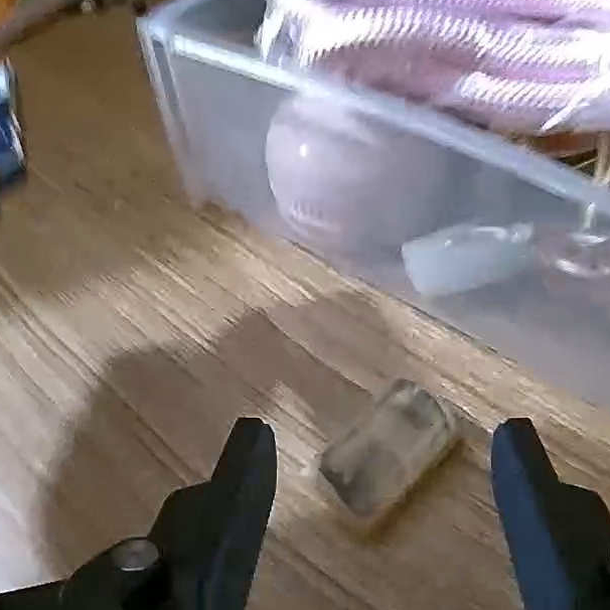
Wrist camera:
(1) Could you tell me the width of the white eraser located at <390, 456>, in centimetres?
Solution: 2.6 centimetres
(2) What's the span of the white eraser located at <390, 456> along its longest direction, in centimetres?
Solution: 3.9 centimetres
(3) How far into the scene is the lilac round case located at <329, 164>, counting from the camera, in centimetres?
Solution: 16.4 centimetres
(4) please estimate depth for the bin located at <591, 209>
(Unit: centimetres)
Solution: 11.9 centimetres
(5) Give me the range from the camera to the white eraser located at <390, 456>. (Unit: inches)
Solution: 6.1 inches
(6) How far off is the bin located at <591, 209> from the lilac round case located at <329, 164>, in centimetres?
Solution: 7.3 centimetres
